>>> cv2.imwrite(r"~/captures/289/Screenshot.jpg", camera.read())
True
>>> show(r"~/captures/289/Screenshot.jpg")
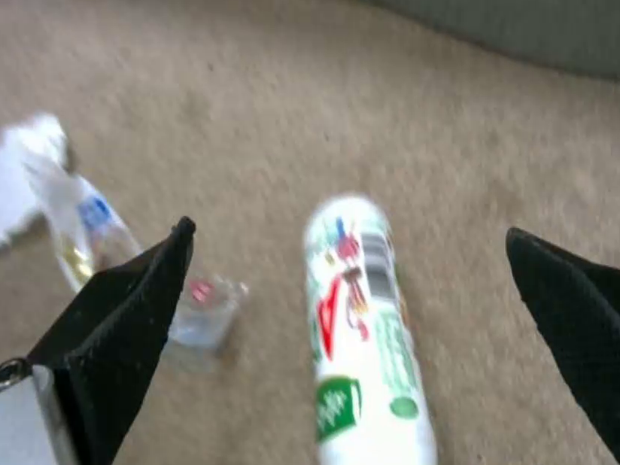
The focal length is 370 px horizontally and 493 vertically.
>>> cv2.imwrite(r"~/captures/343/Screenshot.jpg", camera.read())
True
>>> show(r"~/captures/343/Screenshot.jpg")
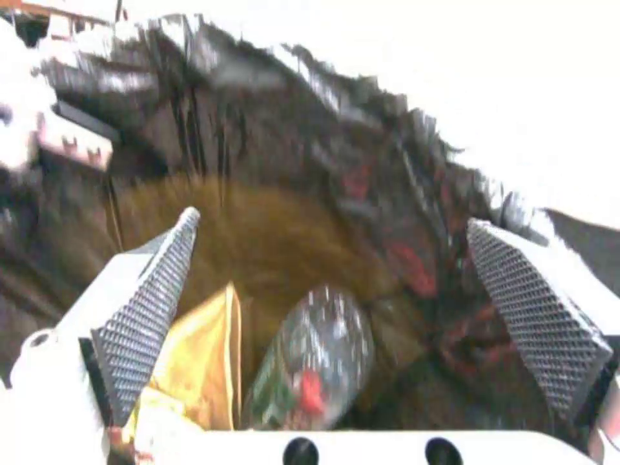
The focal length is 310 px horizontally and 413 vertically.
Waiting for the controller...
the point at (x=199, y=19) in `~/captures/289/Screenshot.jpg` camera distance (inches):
13.3
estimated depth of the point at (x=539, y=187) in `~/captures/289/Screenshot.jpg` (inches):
10.5
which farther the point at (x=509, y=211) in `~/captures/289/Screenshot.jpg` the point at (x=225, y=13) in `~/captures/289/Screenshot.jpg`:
point at (x=225, y=13) in `~/captures/289/Screenshot.jpg`
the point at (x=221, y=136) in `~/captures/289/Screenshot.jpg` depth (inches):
10.8
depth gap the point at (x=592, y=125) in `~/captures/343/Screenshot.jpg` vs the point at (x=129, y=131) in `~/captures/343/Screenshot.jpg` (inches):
4.3
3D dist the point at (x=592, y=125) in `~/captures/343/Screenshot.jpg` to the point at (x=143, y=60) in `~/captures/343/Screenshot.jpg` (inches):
13.4
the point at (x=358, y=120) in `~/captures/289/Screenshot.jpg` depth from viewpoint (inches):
11.4
